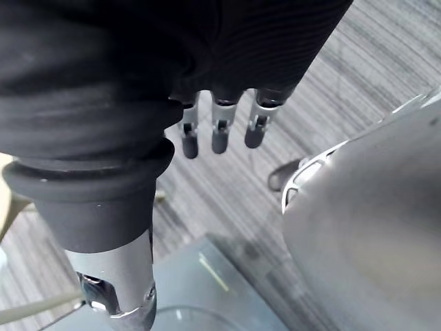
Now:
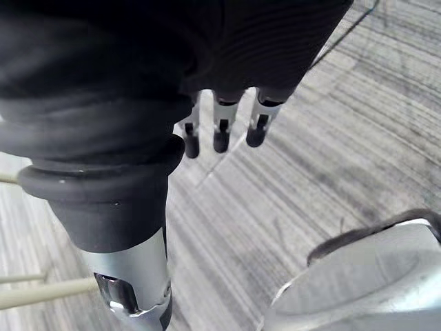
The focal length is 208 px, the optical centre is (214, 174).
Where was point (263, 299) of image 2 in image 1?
[238, 206]
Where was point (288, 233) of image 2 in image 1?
[257, 162]
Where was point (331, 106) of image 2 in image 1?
hidden
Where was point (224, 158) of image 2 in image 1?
hidden
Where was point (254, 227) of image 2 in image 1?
[235, 160]
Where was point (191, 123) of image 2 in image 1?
on the gripper
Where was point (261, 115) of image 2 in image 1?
on the gripper
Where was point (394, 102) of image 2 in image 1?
[330, 77]
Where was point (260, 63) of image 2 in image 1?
on the gripper
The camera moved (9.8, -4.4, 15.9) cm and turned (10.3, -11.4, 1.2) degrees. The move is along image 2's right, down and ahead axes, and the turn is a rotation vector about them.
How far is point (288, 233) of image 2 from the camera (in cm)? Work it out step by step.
In image 1: (257, 162)
Lens distortion: small
With the camera's turn undone = (257, 162) rotated by (-10.3, 11.4, -1.2) degrees = (303, 199)
Shift in y = 199 − 233 = -34 px
Pixels from centre = 199 − 174 = 25 px
Depth = (focal length × move down − pixels from centre × move ahead) ÷ shift = (208 × (-4.4) − 25 × 15.9) ÷ (-34) = (-915.2 − 397.5) ÷ (-34) = -1312.7 ÷ (-34) = 38.6 cm
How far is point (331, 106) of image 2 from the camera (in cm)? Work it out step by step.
In image 1: hidden, so can't triangulate
Depth by eye ≈ 39.3 cm
